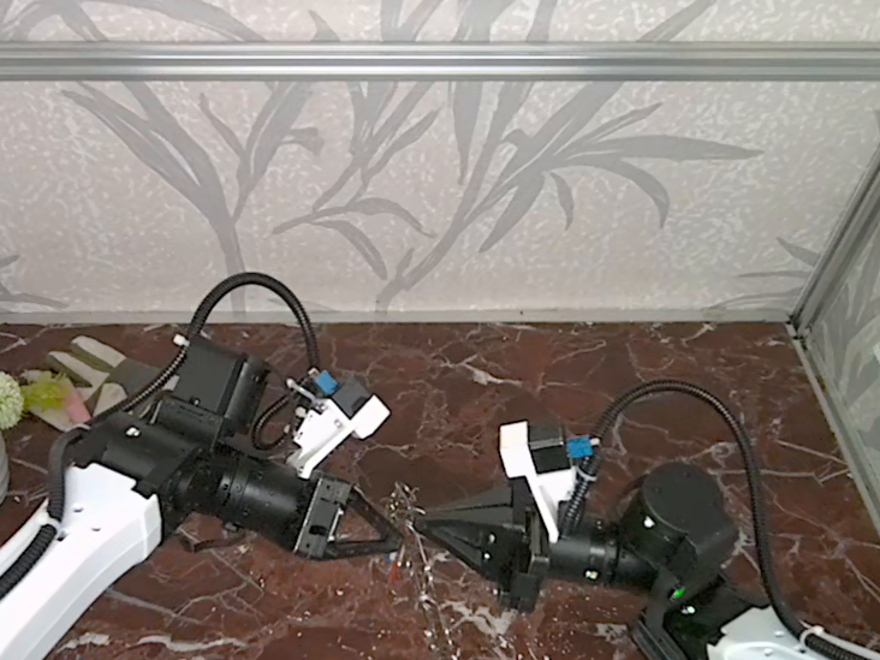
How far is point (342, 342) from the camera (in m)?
1.226
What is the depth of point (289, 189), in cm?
112.5
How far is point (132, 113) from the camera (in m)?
1.038
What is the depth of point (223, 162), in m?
1.095
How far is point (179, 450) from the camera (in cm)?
58.3
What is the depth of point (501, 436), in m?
0.655
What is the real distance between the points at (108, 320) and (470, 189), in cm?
53.7
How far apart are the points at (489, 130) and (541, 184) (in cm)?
11.2
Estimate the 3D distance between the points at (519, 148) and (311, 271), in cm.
32.2
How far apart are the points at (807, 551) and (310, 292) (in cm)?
70.1
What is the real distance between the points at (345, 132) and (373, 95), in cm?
5.8
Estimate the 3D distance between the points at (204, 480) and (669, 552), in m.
0.333
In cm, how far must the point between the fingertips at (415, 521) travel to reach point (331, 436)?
9.6
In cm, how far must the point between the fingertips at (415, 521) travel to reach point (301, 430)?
11.7
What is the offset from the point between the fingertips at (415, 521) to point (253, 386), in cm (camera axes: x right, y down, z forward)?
-12.5, -10.8, -4.8
